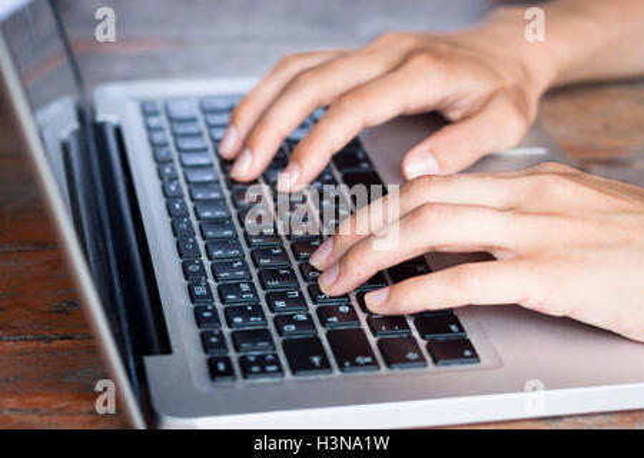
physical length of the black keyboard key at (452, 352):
2.7 centimeters
